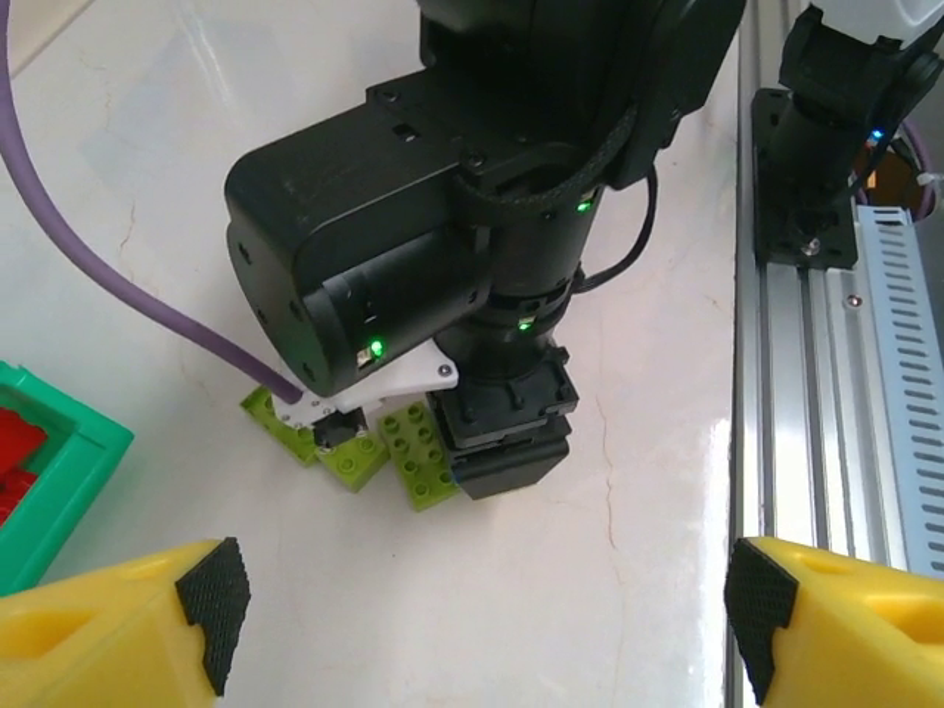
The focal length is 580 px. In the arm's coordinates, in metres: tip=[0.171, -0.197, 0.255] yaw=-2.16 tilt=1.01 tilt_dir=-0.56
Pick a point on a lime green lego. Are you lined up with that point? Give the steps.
Lime green lego: at (415, 446)
Where the gripper would land if lowered straight down: (505, 668)
Offset right in the picture ≈ -0.051 m
Offset up in the picture ≈ 0.119 m
Picture right, in the arm's axes = (cos(yaw), sin(yaw)) = (cos(-2.16), sin(-2.16)) = (-0.556, -0.831)
Picture up, in the arm's axes = (-sin(yaw), cos(yaw)) = (0.831, -0.556)
Move = offset right × picture right + offset up × picture up = -0.051 × (-0.556, -0.831) + 0.119 × (0.831, -0.556) = (0.127, -0.024) m
Goal = tip + move = (0.171, -0.197) + (0.127, -0.024) = (0.298, -0.221) m
Length of the move = √(0.127² + (-0.024)²) = 0.129 m
Lined up (within 0.02 m)? 0.129 ≥ 0.02, so no
